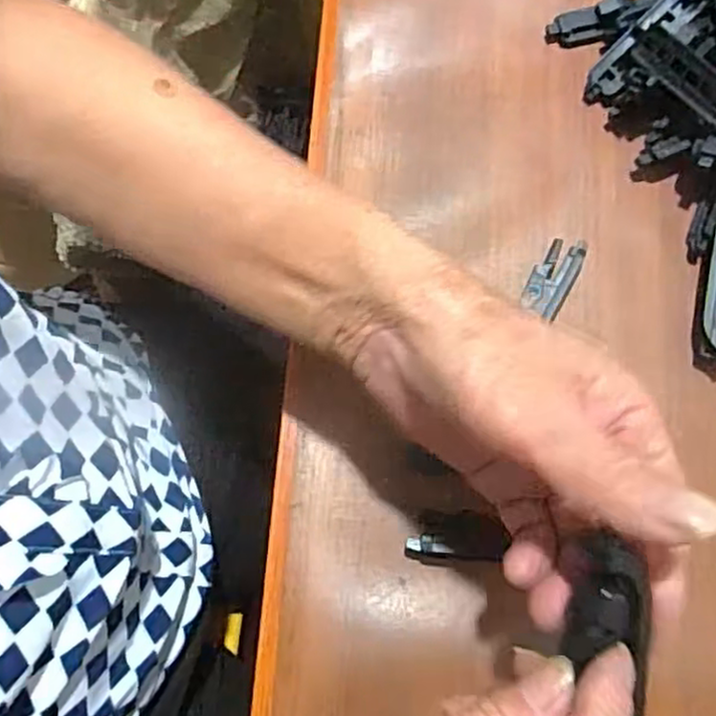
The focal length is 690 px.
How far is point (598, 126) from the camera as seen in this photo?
361mm

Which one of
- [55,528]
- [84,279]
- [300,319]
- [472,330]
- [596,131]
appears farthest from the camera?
[84,279]

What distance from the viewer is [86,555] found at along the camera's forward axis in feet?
0.984

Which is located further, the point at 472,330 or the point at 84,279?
the point at 84,279

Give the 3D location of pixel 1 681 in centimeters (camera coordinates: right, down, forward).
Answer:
(-14.0, 12.7, 27.2)

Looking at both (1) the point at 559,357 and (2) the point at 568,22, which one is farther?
(2) the point at 568,22

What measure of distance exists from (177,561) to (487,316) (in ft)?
0.804

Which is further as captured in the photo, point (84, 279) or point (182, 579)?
point (84, 279)

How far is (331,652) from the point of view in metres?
0.295

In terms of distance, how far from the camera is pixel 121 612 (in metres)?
0.331

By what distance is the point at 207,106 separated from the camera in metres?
0.265

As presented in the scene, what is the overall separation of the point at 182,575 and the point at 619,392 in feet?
0.852

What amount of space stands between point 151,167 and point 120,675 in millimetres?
243

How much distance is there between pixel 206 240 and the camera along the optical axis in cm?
25.7

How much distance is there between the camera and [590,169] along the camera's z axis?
35.8 cm

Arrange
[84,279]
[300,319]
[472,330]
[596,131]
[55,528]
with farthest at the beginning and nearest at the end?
1. [84,279]
2. [596,131]
3. [55,528]
4. [300,319]
5. [472,330]

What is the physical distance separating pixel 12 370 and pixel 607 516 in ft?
0.774

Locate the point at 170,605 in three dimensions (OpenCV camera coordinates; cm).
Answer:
(-9.9, 13.1, 36.5)

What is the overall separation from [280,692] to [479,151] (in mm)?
276

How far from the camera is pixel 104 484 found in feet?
1.030

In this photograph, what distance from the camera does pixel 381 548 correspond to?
0.308 meters

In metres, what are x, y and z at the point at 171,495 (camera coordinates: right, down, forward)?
(-0.104, 0.077, 0.386)

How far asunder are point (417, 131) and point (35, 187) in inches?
7.33
